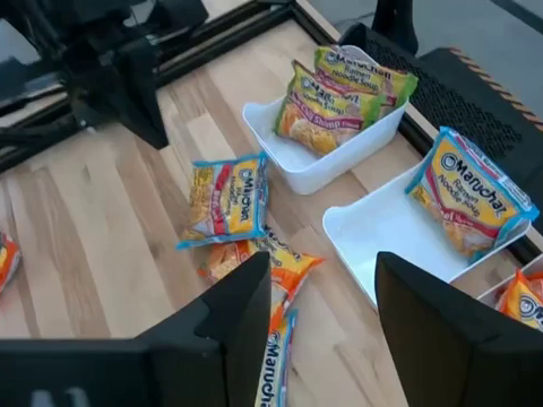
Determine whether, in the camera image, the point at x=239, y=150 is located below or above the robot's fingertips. above
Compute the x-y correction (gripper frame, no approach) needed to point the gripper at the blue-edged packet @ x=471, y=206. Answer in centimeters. right 19.1 cm; down 8.7 cm
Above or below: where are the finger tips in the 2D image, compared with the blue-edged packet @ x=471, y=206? below
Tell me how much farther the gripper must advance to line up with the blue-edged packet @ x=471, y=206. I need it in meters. about 0.288 m
